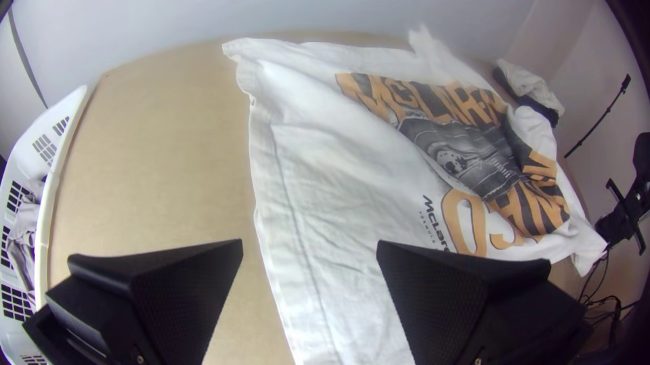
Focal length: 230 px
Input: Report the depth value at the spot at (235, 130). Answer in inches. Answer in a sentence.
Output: The distance from the camera to the spot at (235, 130) is 10.0 inches.
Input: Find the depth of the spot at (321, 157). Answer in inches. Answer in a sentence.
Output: In this image, the depth of the spot at (321, 157) is roughly 9.5 inches.
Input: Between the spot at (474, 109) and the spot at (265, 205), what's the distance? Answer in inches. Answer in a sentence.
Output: Between the spot at (474, 109) and the spot at (265, 205), the distance is 15.7 inches.
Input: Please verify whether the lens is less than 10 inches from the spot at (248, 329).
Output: yes
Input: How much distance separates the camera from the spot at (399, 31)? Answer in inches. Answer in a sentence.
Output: The picture puts the spot at (399, 31) at a depth of 21.8 inches.
